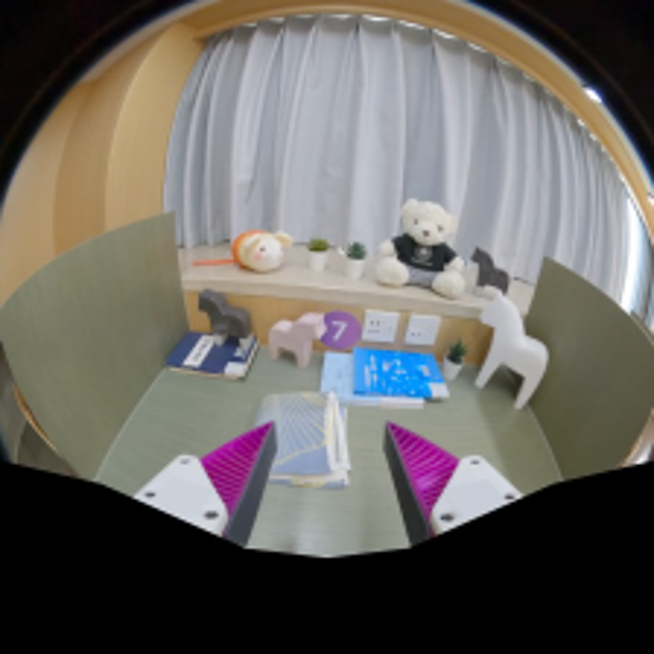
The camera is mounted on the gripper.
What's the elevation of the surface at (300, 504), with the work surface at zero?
0 millimeters
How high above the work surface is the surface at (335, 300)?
165 millimeters
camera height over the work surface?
432 millimeters
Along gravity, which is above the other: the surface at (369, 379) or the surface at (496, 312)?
the surface at (496, 312)
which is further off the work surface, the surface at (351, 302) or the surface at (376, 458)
the surface at (351, 302)
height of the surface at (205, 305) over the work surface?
155 millimeters
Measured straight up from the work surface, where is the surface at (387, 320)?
125 millimeters
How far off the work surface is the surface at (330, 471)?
17 millimeters
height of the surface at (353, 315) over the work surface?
127 millimeters
